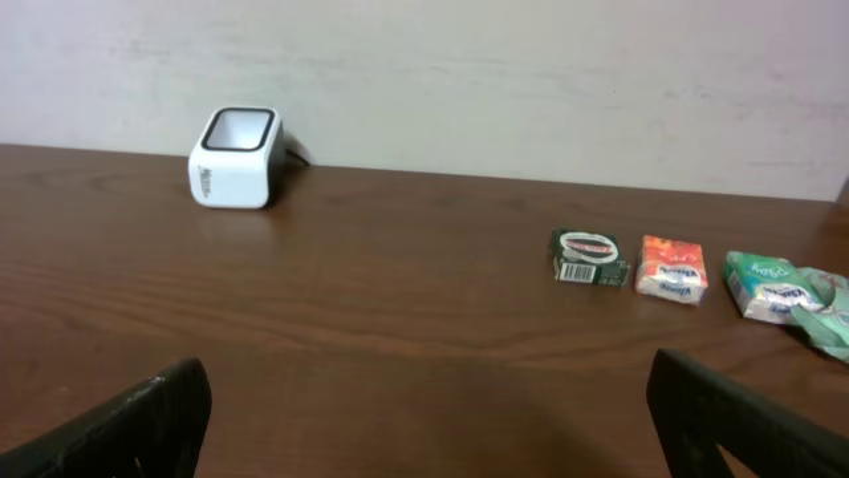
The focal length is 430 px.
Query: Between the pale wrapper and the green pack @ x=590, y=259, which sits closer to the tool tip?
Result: The green pack
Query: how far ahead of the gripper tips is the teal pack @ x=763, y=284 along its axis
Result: 9.8 in
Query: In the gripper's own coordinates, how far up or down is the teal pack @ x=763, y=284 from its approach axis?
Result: Down by 4.7 in
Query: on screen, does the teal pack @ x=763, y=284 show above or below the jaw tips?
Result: Above
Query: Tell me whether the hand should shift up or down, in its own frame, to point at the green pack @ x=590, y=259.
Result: Down
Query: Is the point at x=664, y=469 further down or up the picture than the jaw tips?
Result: Down
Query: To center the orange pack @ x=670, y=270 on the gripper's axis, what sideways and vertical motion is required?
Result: Right by 9.0 in; down by 4.7 in
